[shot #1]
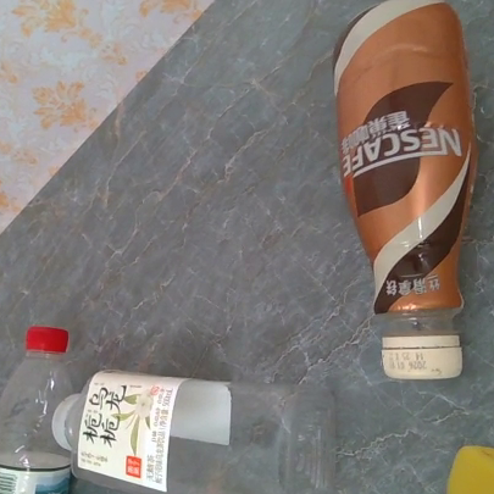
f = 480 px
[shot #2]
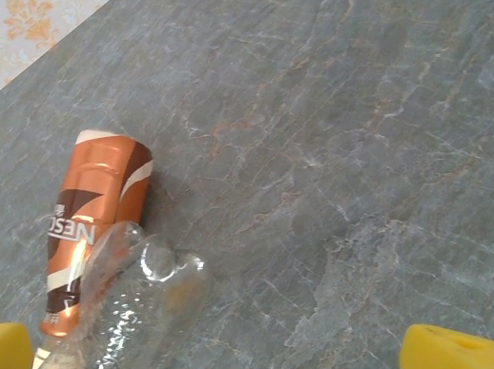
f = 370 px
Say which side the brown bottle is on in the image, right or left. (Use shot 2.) Left.
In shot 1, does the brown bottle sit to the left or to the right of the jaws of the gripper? Right.
